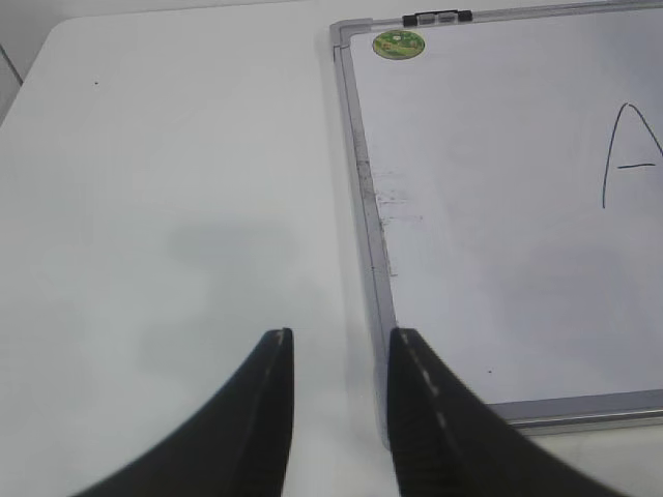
Looking at pixel 113,146 and pixel 221,249, the camera sits closer to pixel 221,249.
Out of pixel 434,85 and pixel 557,339, the one further from the camera is pixel 434,85.
In camera coordinates, pixel 598,326 has a depth of thirty-three centimetres.
Pixel 422,301 sits thirty-five centimetres from the camera.
The distance between the camera and pixel 480,79 comes out to fifty-one centimetres.
